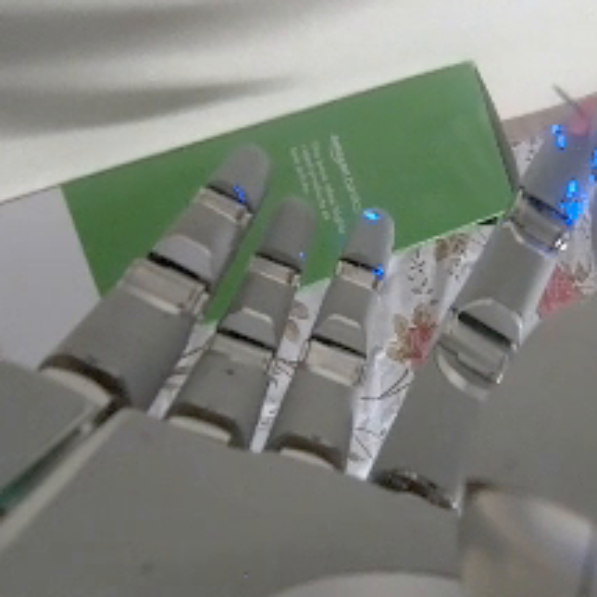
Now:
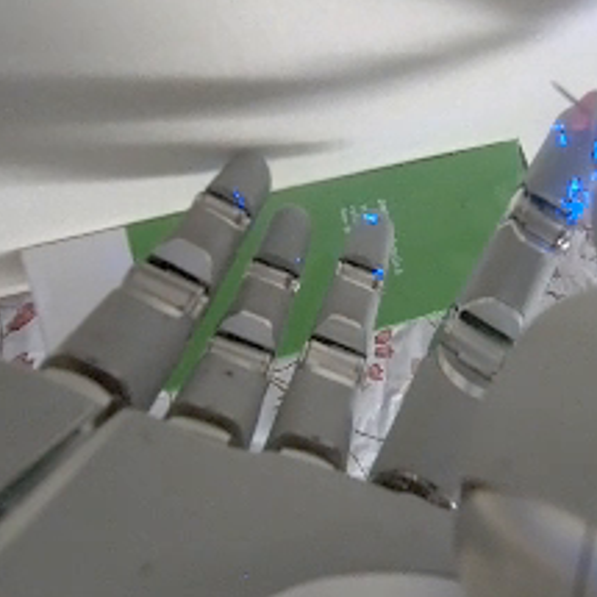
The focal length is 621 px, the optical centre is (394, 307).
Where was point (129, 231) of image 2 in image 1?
[66, 192]
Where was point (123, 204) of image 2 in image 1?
[62, 160]
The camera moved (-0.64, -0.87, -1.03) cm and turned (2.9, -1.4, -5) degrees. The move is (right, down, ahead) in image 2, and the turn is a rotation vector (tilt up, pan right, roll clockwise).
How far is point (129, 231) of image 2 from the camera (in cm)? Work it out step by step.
In image 1: (66, 192)
Lens distortion: small, but non-square pixels can throw off triangulation
Estimated depth ≈ 22.8 cm
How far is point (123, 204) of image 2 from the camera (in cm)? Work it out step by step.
In image 1: (62, 160)
Lens distortion: small, but non-square pixels can throw off triangulation
Estimated depth ≈ 20.2 cm
